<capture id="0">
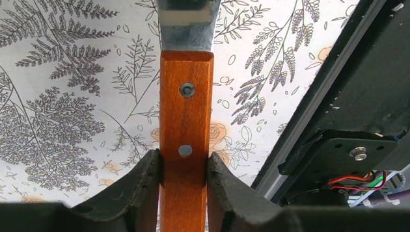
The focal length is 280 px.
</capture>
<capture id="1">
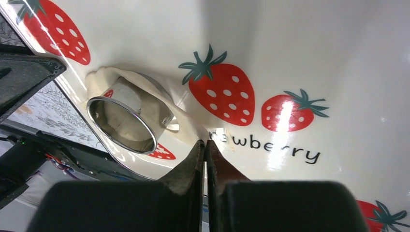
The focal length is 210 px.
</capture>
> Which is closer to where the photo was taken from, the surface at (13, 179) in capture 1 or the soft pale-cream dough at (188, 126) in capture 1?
The soft pale-cream dough at (188, 126) in capture 1
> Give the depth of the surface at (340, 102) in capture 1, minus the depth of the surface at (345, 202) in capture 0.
-7.1 in
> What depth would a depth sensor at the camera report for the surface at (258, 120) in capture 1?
~5.9 in
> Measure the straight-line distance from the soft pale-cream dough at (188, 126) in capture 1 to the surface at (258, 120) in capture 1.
~2.3 in
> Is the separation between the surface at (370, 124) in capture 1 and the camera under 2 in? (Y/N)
N
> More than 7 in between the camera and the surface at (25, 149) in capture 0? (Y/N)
Y
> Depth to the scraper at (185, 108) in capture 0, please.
~4.6 in
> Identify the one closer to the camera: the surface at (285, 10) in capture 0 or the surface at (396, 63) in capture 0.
The surface at (285, 10) in capture 0
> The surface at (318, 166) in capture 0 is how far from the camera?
~10.9 in
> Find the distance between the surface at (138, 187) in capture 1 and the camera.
~1.3 in
